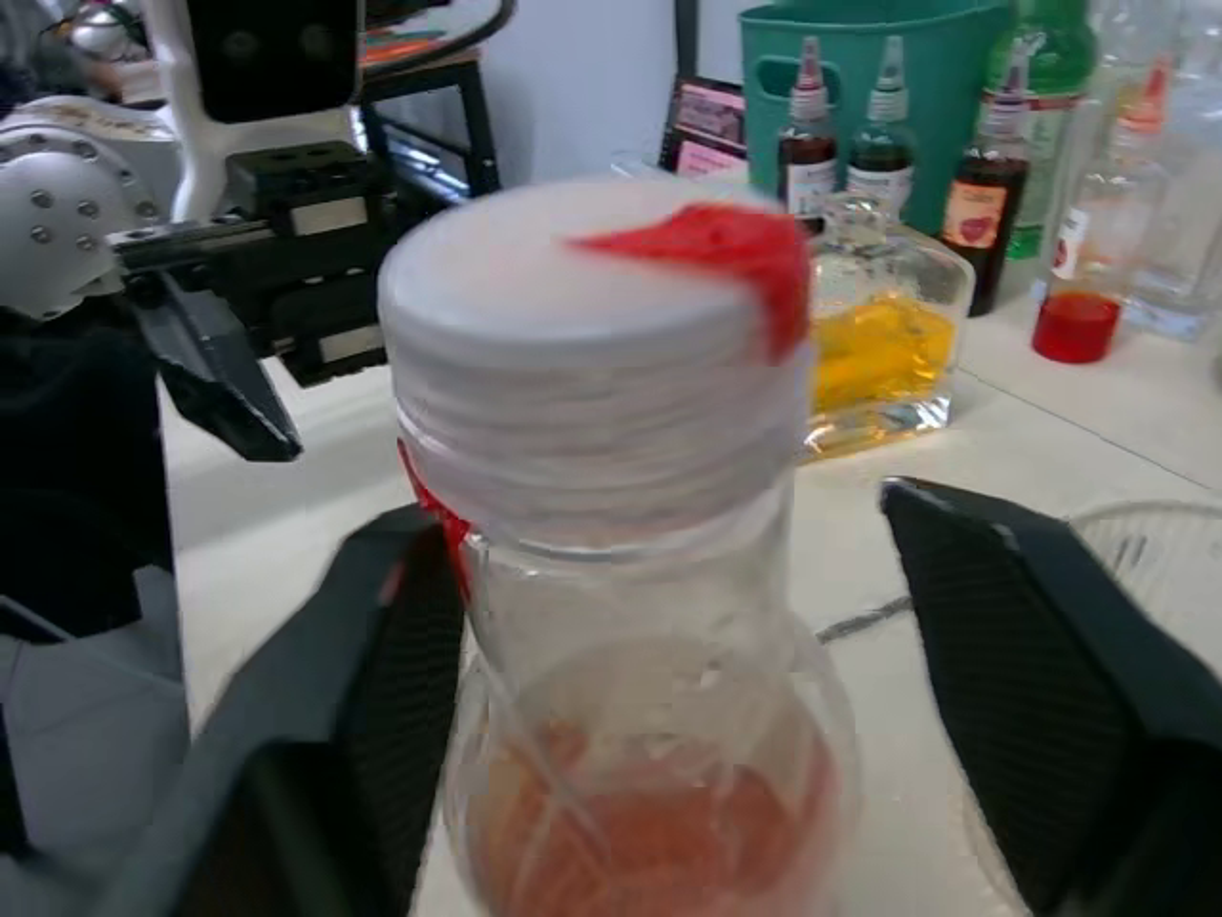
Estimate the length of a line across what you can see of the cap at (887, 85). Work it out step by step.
Real size ≈ 4.3 cm
Edge pixels: (887, 41), (887, 121)
Apparent size = 121 − 41 = 80 px
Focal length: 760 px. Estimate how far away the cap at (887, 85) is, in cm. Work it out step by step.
Depth = focal length × real size ÷ apparent size = 760 × 4.3 ÷ 80 = 40.9 cm
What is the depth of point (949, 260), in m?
0.32
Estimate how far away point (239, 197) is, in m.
0.18
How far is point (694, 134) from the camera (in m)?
1.20
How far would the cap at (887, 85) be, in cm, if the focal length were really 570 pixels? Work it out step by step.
Depth = focal length × real size ÷ apparent size = 570 × 4.3 ÷ 80 = 30.6 cm
